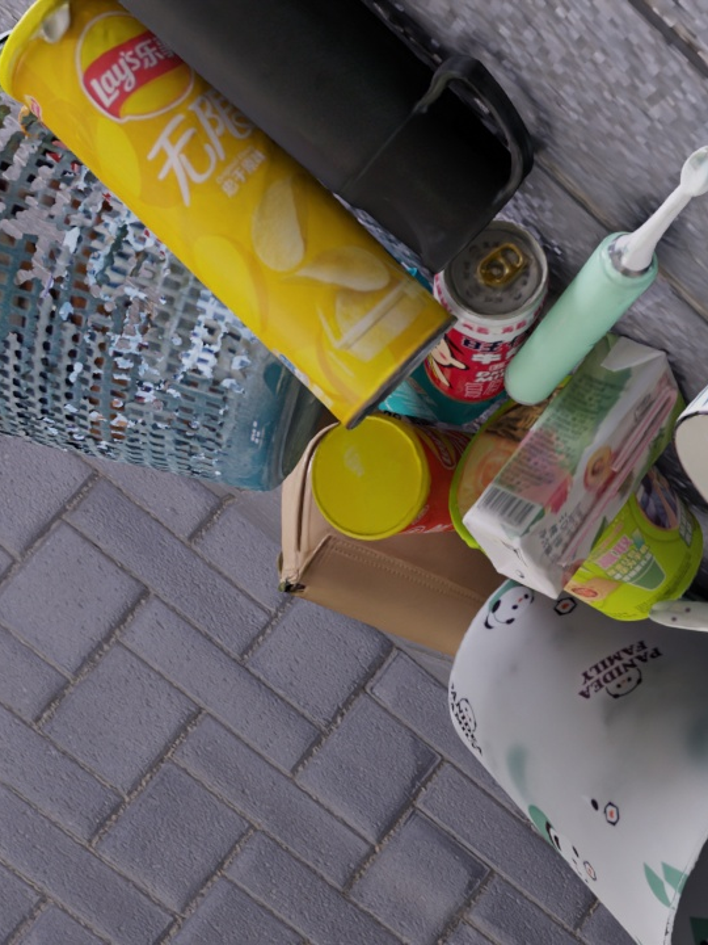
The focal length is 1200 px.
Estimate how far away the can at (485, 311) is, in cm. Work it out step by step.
Opposite edges: (520, 225), (440, 393)
True size ≈ 9.4 cm
Size in pixels = √((520 − 440)² + (393 − 225)²) = 186 px
Depth = focal length × true size / size in pixels = 1200 × 9.4 / 186 = 60.6 cm
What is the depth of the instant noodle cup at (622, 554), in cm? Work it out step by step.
Opposite edges: (449, 516), (696, 517)
True size ≈ 14.1 cm
Size in pixels = √((696 − 449)² + (517 − 516)²) = 247 px
Depth = focal length × true size / size in pixels = 1200 × 14.1 / 247 = 68.5 cm
